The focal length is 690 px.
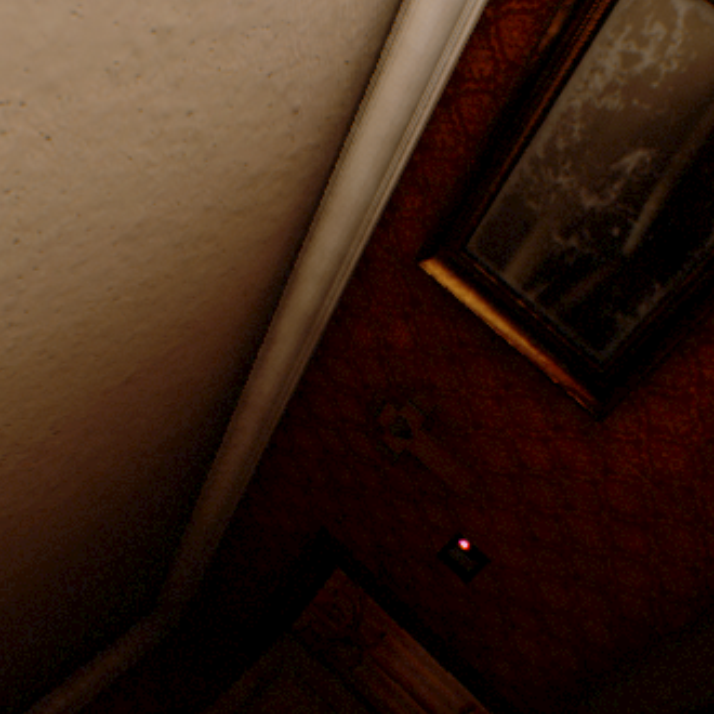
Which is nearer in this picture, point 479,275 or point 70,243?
point 70,243

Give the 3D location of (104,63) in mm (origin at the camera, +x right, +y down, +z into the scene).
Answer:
(-568, -649, 1723)

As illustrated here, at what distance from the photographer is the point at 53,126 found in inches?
67.7

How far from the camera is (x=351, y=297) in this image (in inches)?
127

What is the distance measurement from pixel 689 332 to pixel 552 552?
4.09 ft

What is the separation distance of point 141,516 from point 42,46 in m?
2.80

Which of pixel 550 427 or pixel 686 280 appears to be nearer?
pixel 686 280

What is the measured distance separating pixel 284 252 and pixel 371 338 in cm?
54

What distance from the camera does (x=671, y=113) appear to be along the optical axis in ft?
7.21

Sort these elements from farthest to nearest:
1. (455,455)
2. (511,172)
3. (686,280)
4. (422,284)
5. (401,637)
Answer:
(401,637) → (455,455) → (422,284) → (511,172) → (686,280)

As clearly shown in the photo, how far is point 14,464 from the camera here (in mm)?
2503

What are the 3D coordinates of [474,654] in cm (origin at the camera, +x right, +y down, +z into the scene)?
(65, 165, 360)

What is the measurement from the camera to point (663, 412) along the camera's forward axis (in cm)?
253

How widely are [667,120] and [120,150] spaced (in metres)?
1.60

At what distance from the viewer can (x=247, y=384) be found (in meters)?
3.67

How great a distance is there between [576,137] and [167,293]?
149 centimetres

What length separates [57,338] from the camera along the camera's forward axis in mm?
2234

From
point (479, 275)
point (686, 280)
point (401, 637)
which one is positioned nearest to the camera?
point (686, 280)

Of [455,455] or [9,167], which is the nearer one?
[9,167]

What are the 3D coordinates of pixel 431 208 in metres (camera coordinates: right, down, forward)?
(0.30, -0.56, 2.82)

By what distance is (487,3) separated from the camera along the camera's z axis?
2.44 metres

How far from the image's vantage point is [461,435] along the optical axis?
123 inches

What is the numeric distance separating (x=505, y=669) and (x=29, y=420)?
8.70 feet
